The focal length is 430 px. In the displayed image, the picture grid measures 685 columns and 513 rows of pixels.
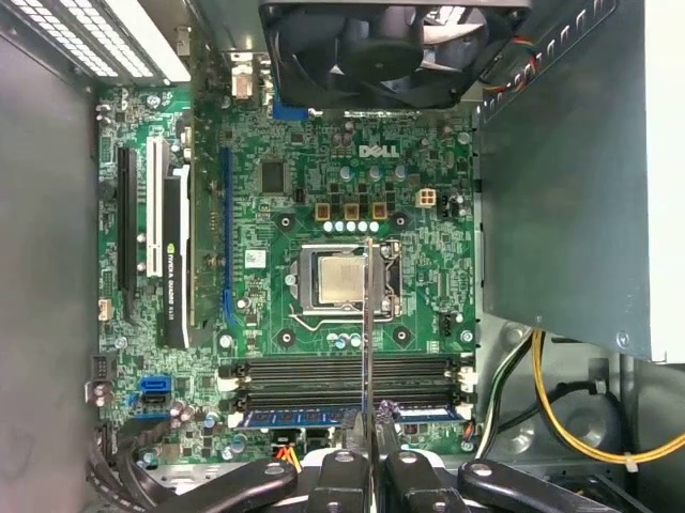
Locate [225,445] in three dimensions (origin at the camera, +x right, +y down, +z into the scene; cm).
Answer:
(-7.4, 11.7, 27.0)

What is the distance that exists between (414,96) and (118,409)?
0.257 meters

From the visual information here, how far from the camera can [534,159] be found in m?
0.218

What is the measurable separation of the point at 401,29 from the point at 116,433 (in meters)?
0.251

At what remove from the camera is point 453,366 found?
0.271 metres

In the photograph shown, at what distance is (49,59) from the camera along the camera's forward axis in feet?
0.745

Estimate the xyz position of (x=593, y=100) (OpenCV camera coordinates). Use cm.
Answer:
(10.2, -6.5, 16.9)

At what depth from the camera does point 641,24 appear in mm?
144

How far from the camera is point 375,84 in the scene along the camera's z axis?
21.3 cm

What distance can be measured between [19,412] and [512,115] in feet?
0.989

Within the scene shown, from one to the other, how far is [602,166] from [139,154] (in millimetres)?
256

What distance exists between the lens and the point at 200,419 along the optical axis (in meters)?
0.269

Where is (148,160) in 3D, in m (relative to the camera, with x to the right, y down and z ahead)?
(-0.118, -0.062, 0.258)

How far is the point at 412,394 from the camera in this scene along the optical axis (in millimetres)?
272

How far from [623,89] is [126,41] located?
23.0 centimetres

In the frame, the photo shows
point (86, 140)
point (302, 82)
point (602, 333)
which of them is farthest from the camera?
point (86, 140)

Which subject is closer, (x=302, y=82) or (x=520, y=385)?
(x=302, y=82)

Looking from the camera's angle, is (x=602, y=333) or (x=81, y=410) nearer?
(x=602, y=333)

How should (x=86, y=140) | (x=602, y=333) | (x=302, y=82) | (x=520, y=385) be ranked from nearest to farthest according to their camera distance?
(x=602, y=333) < (x=302, y=82) < (x=86, y=140) < (x=520, y=385)

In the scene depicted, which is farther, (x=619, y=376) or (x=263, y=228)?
(x=619, y=376)

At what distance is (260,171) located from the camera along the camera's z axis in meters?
0.274

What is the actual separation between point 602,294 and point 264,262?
0.613 feet

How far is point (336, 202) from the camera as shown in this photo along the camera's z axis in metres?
0.276
